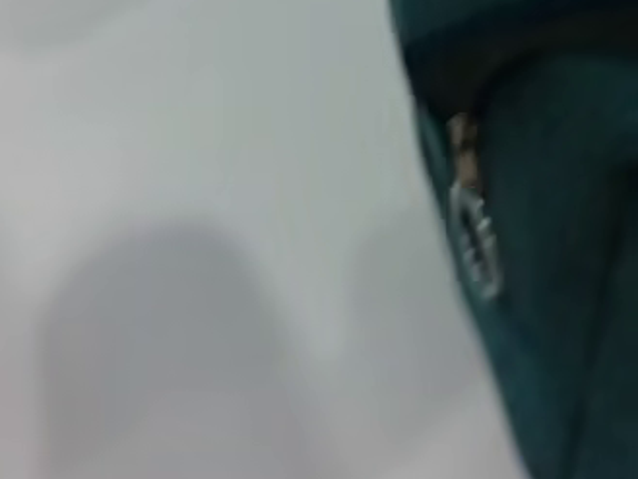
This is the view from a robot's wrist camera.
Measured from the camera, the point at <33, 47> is 53.0 cm away.
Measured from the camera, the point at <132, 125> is 48.2 cm away.
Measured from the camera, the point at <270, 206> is 43.7 cm away.
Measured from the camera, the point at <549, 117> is 23.9 cm away.
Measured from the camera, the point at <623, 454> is 27.9 cm away.
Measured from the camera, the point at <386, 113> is 44.9 cm away.
